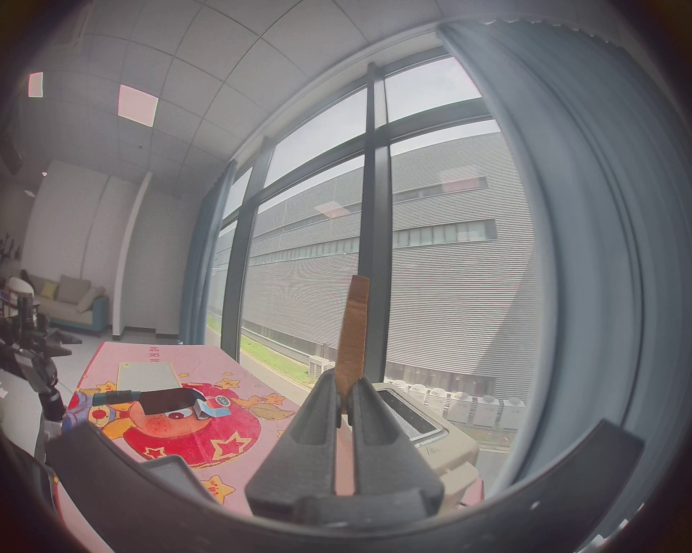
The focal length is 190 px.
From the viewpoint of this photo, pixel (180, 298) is 261 cm away.
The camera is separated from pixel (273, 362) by 114 cm.
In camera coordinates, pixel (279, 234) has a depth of 131 cm.
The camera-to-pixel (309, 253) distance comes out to 106 cm.
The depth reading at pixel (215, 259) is 209 cm.
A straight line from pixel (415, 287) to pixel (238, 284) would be 153 cm long.
